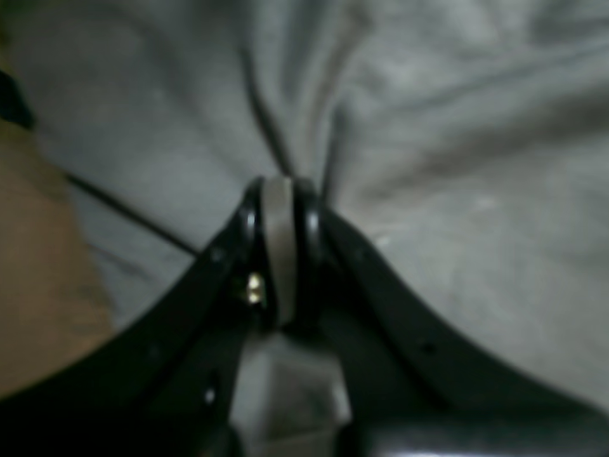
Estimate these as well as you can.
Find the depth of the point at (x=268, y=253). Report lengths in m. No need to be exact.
Around 0.09 meters.

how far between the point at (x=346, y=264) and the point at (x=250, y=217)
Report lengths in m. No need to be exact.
Around 0.03 meters.

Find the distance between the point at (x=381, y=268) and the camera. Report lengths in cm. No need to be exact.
Around 8 centimeters.

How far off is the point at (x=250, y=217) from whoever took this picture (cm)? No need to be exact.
Around 9 centimeters.

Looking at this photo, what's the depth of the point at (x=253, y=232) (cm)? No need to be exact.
Around 9 centimeters.

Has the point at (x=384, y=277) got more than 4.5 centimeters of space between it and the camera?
Yep.

